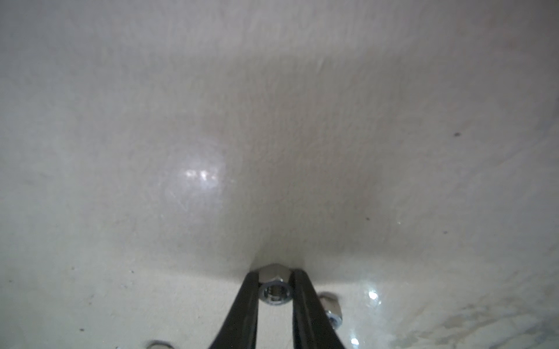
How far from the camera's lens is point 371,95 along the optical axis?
0.062m

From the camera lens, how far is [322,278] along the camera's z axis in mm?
97

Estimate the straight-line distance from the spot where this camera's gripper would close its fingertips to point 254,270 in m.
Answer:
0.013

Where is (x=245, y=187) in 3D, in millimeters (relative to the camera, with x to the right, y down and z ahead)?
(-12, 5, 77)

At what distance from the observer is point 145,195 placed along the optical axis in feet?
0.260

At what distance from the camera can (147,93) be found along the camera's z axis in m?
0.063

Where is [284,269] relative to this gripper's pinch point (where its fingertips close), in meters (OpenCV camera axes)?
(0.004, -0.008, -0.002)

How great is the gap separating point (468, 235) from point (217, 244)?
110 mm

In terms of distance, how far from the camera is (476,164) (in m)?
0.071

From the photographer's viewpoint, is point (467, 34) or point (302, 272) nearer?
point (467, 34)

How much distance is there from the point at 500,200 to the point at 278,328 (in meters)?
0.122

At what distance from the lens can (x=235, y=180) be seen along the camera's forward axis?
7.6 centimetres

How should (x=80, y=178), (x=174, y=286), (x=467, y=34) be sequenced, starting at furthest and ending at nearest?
(x=174, y=286) → (x=80, y=178) → (x=467, y=34)

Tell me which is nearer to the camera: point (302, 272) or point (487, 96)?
point (487, 96)

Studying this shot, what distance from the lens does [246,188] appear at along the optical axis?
3.04 inches

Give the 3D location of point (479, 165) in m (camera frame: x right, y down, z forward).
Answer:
(0.074, -0.002, 0.071)

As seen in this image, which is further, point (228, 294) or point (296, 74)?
point (228, 294)

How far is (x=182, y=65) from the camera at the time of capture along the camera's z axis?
2.34 inches

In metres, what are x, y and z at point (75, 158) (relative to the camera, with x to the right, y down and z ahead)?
(-0.075, -0.005, 0.073)

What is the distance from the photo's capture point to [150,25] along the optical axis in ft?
0.181

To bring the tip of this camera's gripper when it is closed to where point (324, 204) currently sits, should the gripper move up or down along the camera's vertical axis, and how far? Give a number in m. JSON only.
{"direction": "up", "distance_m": 0.039}

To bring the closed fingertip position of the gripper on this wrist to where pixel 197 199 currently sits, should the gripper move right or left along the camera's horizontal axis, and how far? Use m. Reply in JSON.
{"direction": "left", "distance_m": 0.032}

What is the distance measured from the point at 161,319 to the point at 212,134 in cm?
11.3

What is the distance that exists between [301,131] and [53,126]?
3.38 inches

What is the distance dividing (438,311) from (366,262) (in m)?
0.056

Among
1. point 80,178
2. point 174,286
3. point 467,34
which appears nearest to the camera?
point 467,34

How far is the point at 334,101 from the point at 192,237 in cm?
7.8
